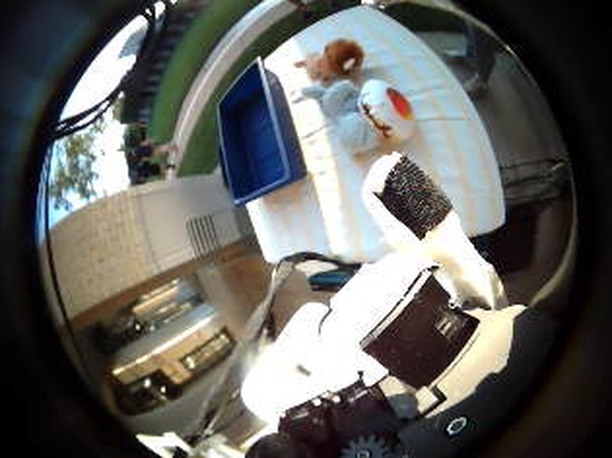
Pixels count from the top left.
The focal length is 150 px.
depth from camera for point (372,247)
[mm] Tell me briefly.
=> Along the camera's viewing axis, point (372,247) is 327mm out.
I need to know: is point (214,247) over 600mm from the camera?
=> Yes.
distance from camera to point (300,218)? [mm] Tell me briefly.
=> The estimated depth of point (300,218) from the camera is 417mm.
